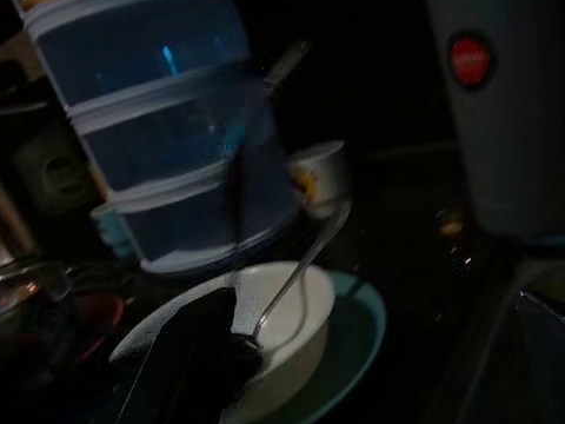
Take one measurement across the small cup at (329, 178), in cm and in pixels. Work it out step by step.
Actual size ≈ 7.0 cm
Endpoints: (296, 187), (348, 174)
Size in the image = sqrt((348 - 296)^2 + (187 - 174)^2) = 54 px
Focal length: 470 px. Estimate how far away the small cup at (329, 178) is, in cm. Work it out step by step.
Distance from the camera = focal length * actual size / size in the image = 470 * 7.0 / 54 = 60.9 cm
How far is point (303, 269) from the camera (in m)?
0.36
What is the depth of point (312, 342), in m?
0.28
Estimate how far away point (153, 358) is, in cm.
7.6
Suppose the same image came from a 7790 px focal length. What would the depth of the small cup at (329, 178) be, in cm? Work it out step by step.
Distance from the camera = focal length * actual size / size in the image = 7790 * 7.0 / 54 = 1009.8 cm
